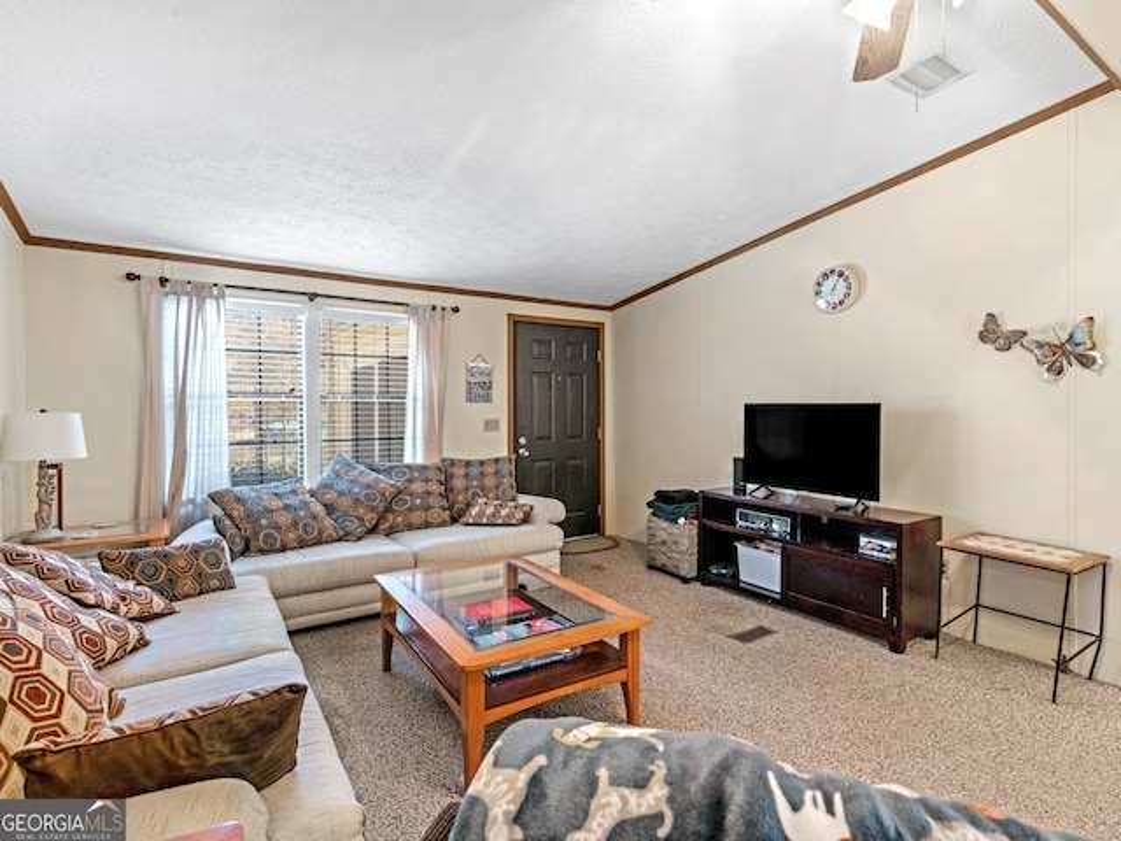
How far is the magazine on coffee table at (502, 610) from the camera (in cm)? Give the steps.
Opposite edges: (462, 617), (532, 604)
Physical size ≈ 32.4 cm
Apparent size = √((532 − 462)² + (617 − 604)²) = 71 px
Focal length ≈ 550 px
Distance = focal length × physical size ÷ apparent size = 550 × 32.4 ÷ 71 = 251.0 cm
